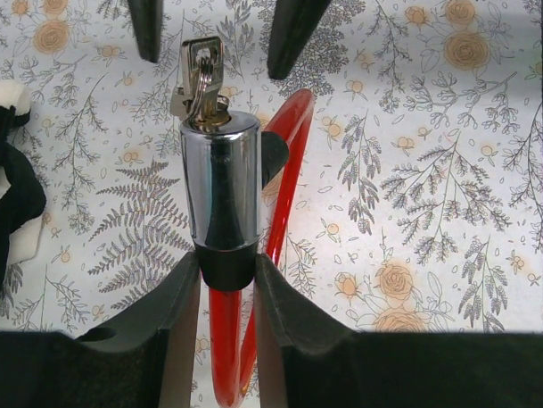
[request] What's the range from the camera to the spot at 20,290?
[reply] 316 mm
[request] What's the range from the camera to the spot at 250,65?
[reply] 366 mm
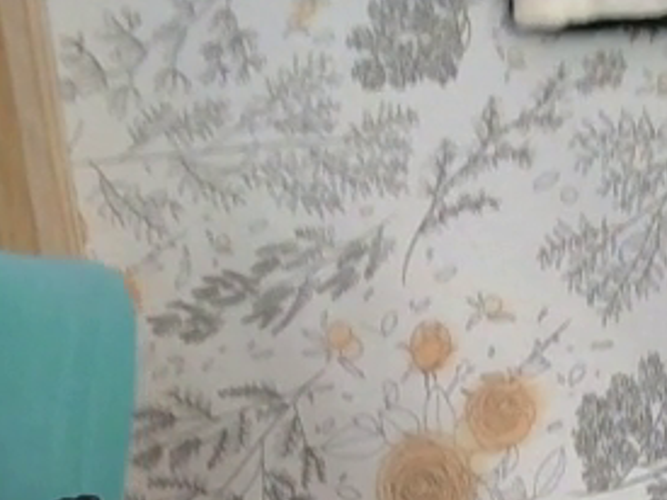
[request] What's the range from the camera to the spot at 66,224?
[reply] 461 mm
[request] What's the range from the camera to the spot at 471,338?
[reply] 415 mm
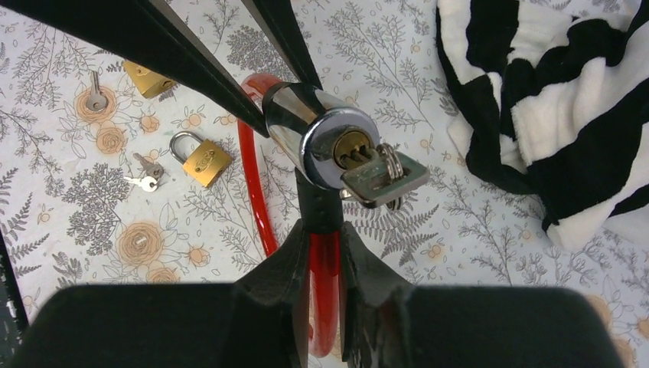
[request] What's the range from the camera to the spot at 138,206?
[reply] 309 mm
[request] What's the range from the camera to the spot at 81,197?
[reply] 307 mm
